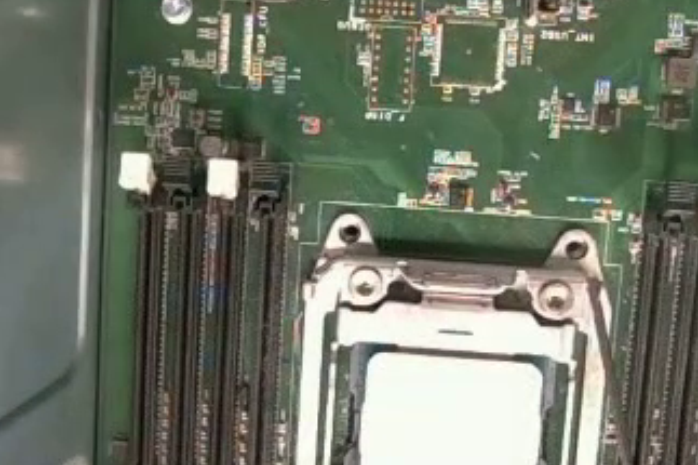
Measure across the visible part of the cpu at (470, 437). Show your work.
Physical span ≈ 4.6 cm
Opposite edges: (356, 431), (540, 441)
Apparent span = √((540 − 356)² + (441 − 431)²) = 184 px
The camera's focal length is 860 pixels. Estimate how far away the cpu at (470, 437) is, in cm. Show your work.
Depth = focal length × physical span / apparent span = 860 × 4.6 / 184 = 21.5 cm
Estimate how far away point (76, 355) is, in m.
0.21
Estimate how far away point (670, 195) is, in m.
0.21
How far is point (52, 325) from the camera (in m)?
0.20
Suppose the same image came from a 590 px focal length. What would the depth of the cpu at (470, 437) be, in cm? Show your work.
Depth = focal length × physical span / apparent span = 590 × 4.6 / 184 = 14.8 cm
